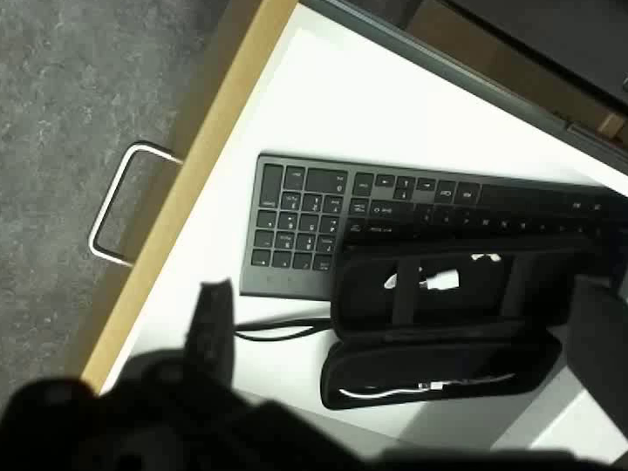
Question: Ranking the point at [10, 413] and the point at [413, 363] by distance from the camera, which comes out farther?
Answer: point at [413, 363]

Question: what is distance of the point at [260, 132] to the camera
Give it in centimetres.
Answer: 51.4

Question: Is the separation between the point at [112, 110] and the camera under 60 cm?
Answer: No.

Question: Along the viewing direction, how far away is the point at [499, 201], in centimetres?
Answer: 57.2

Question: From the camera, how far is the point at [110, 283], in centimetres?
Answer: 51.5

